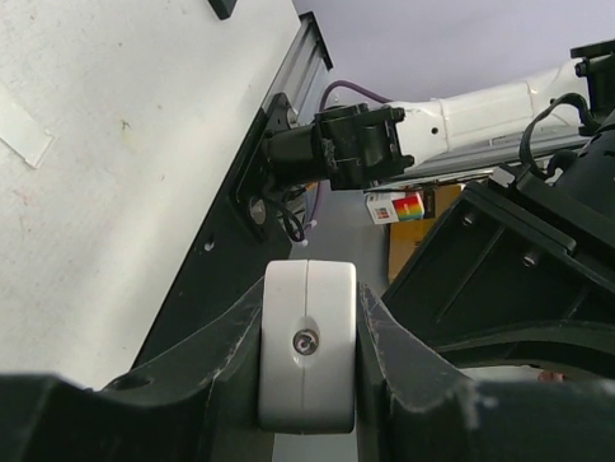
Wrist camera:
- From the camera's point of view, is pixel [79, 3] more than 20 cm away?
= yes
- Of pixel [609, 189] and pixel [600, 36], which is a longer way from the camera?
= pixel [600, 36]
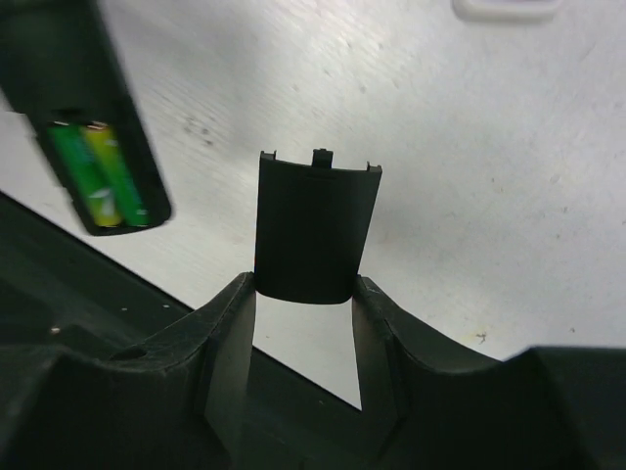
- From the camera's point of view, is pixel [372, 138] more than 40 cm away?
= no
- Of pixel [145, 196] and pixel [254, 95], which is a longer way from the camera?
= pixel [254, 95]
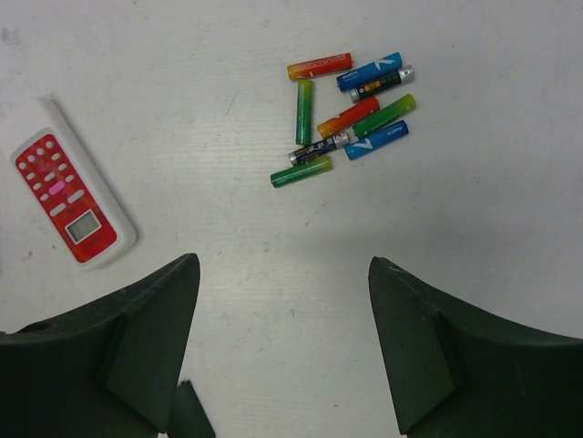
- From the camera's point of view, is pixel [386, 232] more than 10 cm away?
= yes
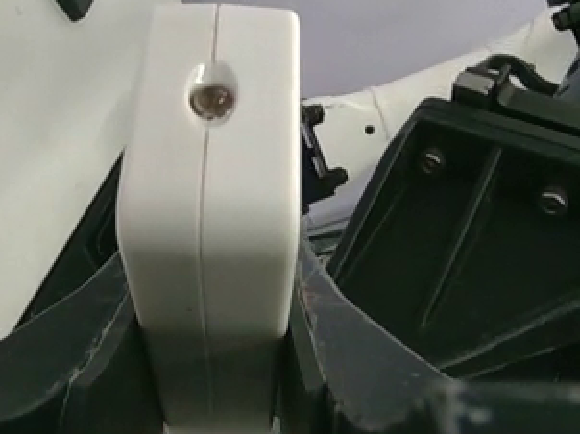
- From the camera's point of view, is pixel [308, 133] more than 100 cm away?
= no
